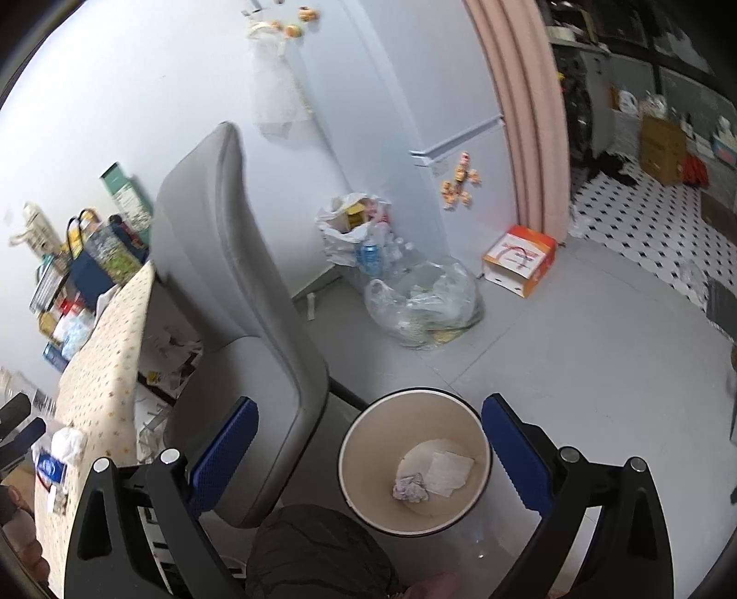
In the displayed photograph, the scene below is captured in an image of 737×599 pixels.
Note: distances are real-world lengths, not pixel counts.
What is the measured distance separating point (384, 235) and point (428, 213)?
0.200 metres

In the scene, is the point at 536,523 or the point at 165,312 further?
the point at 165,312

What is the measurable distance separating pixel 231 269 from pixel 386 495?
1.667 feet

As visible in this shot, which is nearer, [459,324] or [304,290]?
[459,324]

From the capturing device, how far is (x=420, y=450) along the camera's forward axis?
0.590m

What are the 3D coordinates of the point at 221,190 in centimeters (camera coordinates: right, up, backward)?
(-19.3, 16.4, -30.9)

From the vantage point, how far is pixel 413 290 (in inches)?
37.12

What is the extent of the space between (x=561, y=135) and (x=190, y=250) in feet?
3.775

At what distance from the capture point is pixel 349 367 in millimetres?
1049

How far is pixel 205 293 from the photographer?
0.613m

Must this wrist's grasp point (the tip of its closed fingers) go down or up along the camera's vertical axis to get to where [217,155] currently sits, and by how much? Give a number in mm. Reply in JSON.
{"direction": "up", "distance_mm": 261}

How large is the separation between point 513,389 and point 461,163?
70.9cm

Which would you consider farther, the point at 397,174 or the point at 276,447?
the point at 397,174

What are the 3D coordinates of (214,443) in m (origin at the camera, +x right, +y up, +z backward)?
(-0.049, -0.041, -0.074)

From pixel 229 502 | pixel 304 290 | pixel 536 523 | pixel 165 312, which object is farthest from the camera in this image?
pixel 304 290

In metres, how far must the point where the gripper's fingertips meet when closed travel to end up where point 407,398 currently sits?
0.354

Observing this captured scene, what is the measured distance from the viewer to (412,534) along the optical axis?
30.5cm

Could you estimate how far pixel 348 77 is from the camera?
599 millimetres

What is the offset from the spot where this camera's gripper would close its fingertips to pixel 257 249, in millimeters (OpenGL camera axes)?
(-156, 129, -239)

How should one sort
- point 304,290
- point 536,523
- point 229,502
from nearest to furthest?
point 229,502
point 536,523
point 304,290

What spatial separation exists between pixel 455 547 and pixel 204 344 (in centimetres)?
89.1

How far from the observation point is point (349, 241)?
0.937 meters

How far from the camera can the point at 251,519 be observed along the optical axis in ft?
1.267

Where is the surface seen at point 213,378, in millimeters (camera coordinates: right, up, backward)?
(-392, -159, -626)

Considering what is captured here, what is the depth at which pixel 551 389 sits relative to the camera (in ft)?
2.333

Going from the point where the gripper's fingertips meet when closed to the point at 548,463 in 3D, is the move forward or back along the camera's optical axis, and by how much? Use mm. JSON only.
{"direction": "back", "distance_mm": 68}

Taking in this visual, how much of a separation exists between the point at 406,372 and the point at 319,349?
1.305ft
